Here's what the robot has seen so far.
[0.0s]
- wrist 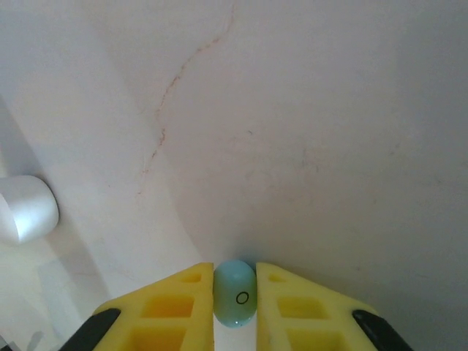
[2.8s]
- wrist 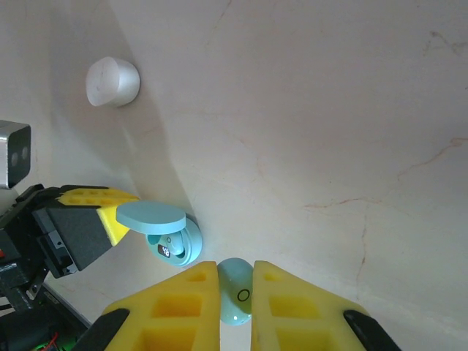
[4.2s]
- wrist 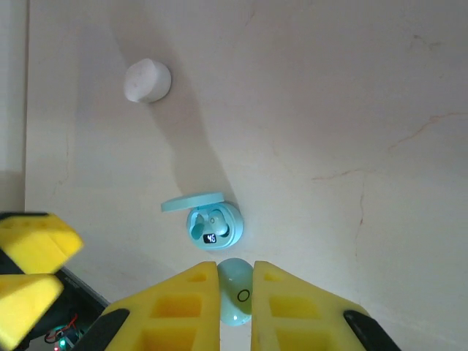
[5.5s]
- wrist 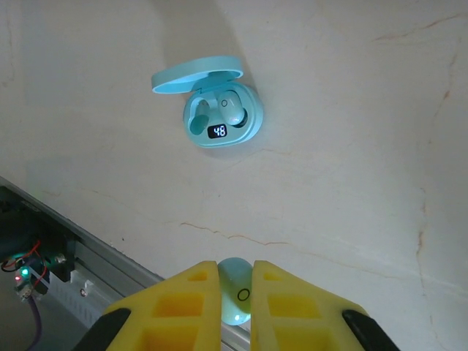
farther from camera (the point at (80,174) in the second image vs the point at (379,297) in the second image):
The point at (80,174) in the second image.
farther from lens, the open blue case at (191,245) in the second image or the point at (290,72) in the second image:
The open blue case at (191,245) in the second image.
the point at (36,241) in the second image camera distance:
21.5 centimeters.
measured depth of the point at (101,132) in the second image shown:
31.3 centimeters.
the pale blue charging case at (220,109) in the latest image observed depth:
18.1 centimeters.
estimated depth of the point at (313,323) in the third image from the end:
5.9 centimeters.
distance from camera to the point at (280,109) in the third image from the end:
18.3 centimeters.
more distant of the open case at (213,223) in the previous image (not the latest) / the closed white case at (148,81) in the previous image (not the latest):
The closed white case.
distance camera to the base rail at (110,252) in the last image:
31.1 centimeters.
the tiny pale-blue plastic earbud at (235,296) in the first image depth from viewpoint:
8.5 centimeters.
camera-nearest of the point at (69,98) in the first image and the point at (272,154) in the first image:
The point at (272,154) in the first image.
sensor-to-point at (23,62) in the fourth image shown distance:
34.9 centimeters.
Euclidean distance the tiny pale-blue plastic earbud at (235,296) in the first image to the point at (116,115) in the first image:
8.2 centimeters.
